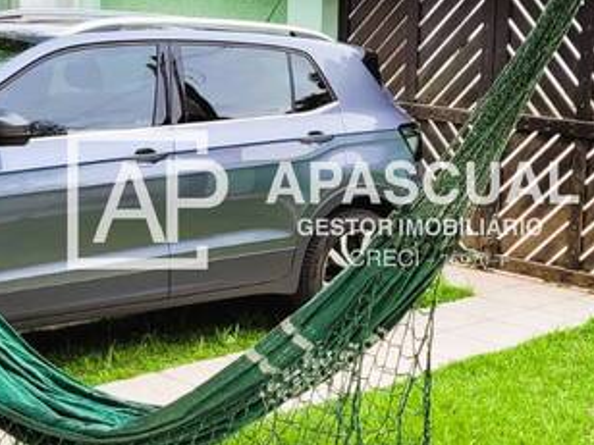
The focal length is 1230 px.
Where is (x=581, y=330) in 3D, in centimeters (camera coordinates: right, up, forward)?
(147, -56, 631)

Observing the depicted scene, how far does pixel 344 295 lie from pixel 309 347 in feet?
0.43

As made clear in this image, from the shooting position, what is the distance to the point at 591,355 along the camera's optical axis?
5827mm

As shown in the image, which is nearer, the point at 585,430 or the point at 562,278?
the point at 585,430

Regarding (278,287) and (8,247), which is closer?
(8,247)

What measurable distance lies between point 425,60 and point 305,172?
7.30 ft

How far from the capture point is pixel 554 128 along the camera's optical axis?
7403 millimetres

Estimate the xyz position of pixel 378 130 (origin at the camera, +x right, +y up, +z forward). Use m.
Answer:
(0.43, 0.49, 6.48)

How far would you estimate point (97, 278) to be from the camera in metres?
5.42

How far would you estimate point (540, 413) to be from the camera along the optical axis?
4969 mm

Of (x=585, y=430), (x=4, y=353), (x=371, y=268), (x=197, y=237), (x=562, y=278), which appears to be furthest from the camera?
(x=562, y=278)

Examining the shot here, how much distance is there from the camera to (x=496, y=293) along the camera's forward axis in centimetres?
715

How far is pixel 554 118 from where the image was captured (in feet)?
24.3

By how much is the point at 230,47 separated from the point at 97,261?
1.32 m

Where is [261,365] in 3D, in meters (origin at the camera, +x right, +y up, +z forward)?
(-0.08, -0.30, 2.62)

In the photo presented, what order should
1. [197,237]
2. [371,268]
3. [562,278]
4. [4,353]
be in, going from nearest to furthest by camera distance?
[371,268] → [4,353] → [197,237] → [562,278]

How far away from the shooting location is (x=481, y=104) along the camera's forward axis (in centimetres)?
234

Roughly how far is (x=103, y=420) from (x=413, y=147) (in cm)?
387

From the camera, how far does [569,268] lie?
24.5 ft

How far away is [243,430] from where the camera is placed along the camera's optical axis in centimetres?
285

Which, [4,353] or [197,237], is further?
[197,237]

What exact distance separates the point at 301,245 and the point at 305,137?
54 centimetres

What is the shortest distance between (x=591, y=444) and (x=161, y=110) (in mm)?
2462
